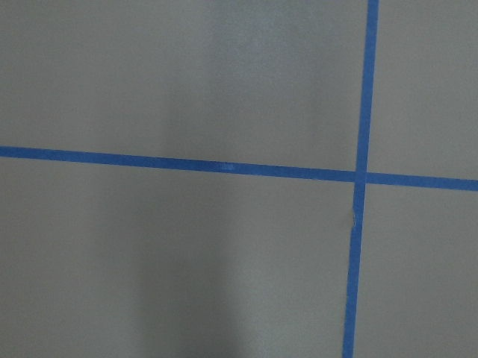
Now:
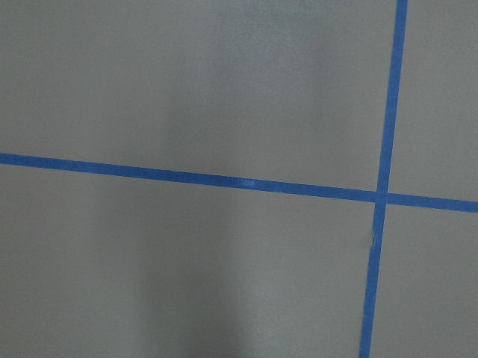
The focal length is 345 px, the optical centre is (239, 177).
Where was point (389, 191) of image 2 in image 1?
[368, 170]
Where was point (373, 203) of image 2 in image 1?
[353, 183]
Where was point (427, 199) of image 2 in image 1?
[406, 178]
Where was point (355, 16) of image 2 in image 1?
out of view
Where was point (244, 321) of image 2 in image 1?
[228, 306]
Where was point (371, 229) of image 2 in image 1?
[352, 209]
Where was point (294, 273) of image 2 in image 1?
[277, 256]
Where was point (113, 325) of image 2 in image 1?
[96, 315]
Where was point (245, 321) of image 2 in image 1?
[229, 306]
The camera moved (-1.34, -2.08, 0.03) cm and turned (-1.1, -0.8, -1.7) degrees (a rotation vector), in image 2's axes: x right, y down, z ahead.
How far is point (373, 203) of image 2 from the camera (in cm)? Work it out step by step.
Same point in image 1: (353, 183)
Lens distortion: small
Corrected for the turn = (353, 183) rotated by (1.1, 0.8, 1.7) degrees = (358, 180)
Disparity in y = 180 - 203 = -23 px
Pixels from centre = 180 - 177 = 3 px
Depth = (focal length * move down - pixels from centre * move ahead) / disparity = (345 * (-2.08) - 3 * 0.03) / (-23) = (-717.6 - 0.09) / (-23) = -717.69 / (-23) = 31.2 cm
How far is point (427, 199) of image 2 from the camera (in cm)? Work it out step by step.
Same point in image 1: (406, 178)
Lens distortion: small
Corrected for the turn = (406, 178) rotated by (1.1, 0.8, 1.7) degrees = (412, 176)
Disparity in y = 176 - 199 = -23 px
Pixels from centre = 176 - 177 = -1 px
Depth = (focal length * move down - pixels from centre * move ahead) / disparity = (345 * (-2.08) - (-1) * 0.03) / (-23) = (-717.6 - (-0.03)) / (-23) = -717.57 / (-23) = 31.2 cm
